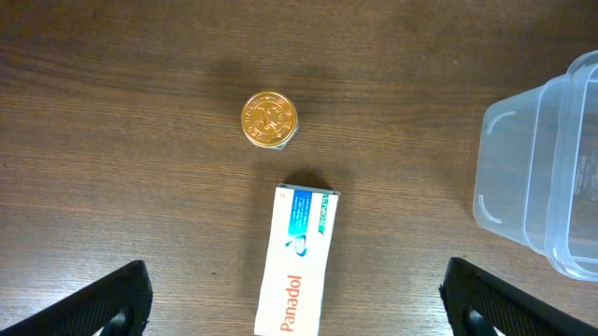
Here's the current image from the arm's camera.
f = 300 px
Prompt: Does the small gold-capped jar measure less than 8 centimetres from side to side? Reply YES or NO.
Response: YES

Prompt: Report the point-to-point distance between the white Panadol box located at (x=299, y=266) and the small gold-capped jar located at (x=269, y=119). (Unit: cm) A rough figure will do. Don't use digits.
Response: eleven centimetres

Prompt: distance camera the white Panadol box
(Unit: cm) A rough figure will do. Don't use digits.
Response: twenty-three centimetres

